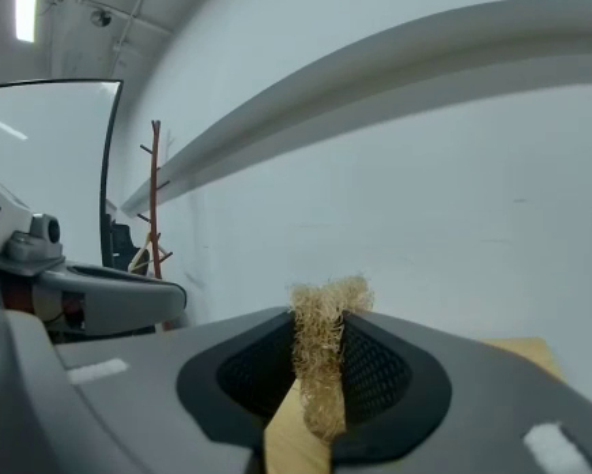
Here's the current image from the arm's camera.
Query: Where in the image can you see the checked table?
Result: I can't tell, because I don't see any checked table.
Query: The surface at [379, 97] — depth? Roughly is fine.
Result: 17 inches
Query: Where in the image do you see a scrubber, and how far from the camera (in inches)?
Result: [320, 356], 4 inches
Query: How much distance separates the camera from the surface at [478, 275]? Roughly is fine.
Result: 14 inches
